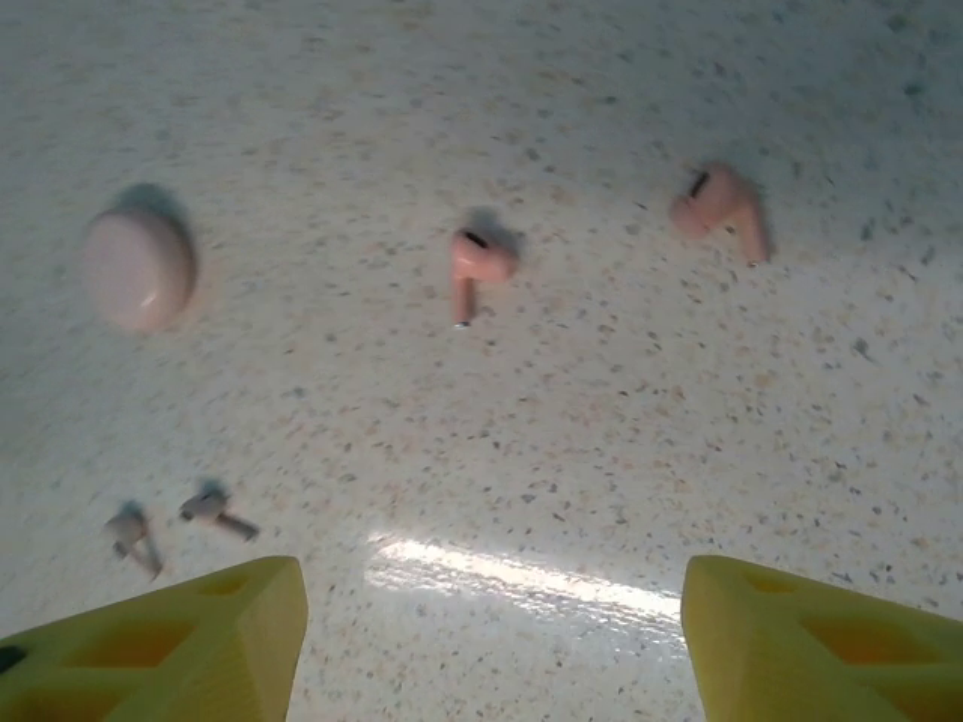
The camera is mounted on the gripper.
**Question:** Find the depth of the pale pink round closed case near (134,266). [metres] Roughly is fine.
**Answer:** 0.22

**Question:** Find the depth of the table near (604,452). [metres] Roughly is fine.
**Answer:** 0.19

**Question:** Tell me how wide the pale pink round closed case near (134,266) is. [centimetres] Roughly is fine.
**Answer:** 4

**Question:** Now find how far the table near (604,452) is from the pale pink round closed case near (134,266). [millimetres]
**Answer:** 188

